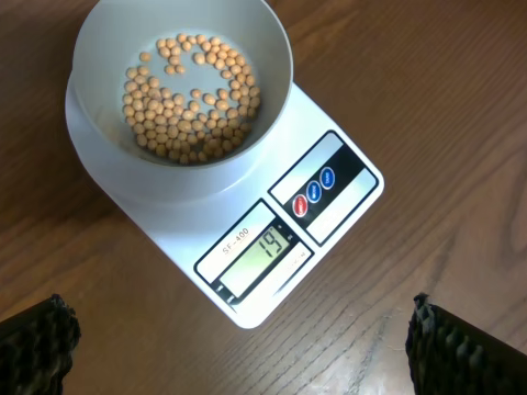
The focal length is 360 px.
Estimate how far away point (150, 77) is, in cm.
23.2
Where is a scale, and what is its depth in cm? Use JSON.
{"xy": [179, 237], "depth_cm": 23.9}
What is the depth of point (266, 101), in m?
0.227
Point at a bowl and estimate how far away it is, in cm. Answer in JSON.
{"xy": [105, 76], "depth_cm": 21.4}
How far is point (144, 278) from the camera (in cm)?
25.6
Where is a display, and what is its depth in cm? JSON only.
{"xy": [259, 255], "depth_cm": 24.7}
